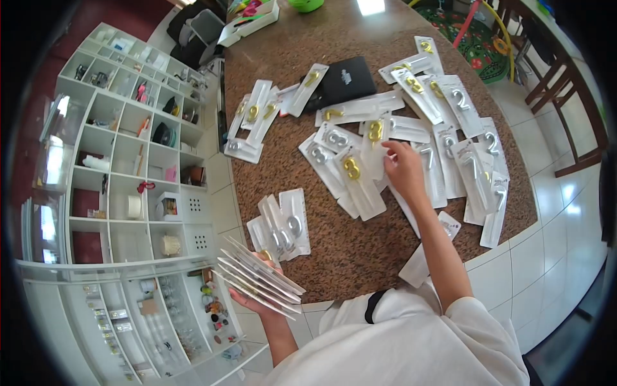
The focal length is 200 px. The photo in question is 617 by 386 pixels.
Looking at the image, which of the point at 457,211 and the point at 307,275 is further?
the point at 307,275

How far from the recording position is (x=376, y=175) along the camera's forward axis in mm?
392

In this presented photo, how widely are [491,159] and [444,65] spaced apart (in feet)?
0.921

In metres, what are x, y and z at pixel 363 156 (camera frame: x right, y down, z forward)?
(0.106, -0.083, 0.405)

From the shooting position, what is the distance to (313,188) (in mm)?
465

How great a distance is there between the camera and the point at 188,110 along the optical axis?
1.935m

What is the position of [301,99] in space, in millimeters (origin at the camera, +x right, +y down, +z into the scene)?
(-33, -258, 484)

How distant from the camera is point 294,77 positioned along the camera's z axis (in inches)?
20.49

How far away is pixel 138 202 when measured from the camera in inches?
46.56

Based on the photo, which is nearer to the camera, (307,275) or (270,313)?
(270,313)

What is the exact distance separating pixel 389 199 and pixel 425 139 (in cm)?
15.8

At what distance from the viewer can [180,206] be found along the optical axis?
1.479 meters

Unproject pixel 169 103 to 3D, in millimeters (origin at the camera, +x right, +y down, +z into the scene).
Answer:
(-1788, -1147, 1777)

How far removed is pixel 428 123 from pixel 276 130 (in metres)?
0.392

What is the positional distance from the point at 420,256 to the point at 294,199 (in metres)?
0.314

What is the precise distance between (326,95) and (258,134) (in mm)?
226

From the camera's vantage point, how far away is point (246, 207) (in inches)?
21.22

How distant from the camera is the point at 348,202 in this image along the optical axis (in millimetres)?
423

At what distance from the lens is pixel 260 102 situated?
54.1 cm

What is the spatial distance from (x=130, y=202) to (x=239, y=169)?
1.539 meters
